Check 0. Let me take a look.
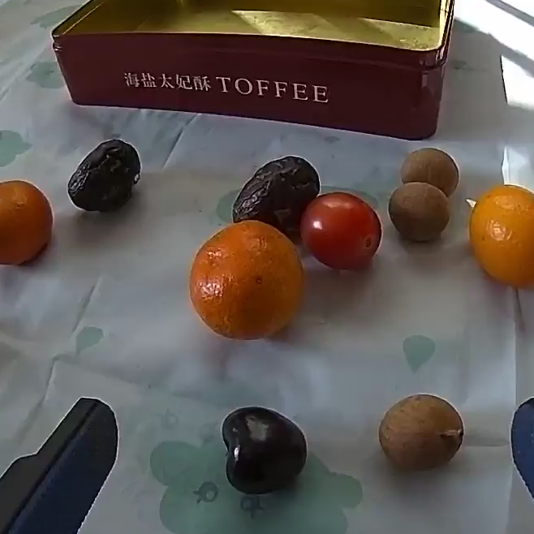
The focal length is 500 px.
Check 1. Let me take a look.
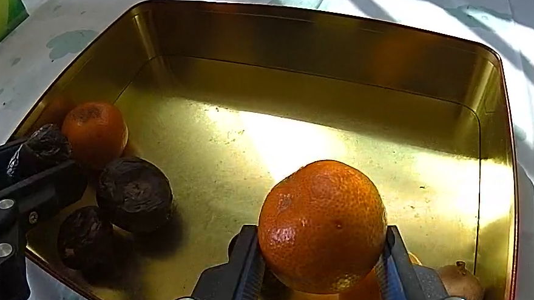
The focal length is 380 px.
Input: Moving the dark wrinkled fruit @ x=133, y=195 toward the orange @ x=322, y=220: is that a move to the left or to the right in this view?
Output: right
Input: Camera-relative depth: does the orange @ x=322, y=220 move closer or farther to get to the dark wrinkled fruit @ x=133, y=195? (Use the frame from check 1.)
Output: farther
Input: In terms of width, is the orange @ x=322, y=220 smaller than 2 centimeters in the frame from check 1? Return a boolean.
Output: false
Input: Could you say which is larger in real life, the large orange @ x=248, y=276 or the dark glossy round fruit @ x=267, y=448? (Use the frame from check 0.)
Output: large orange
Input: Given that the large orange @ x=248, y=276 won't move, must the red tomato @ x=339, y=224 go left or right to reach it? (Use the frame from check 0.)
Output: left
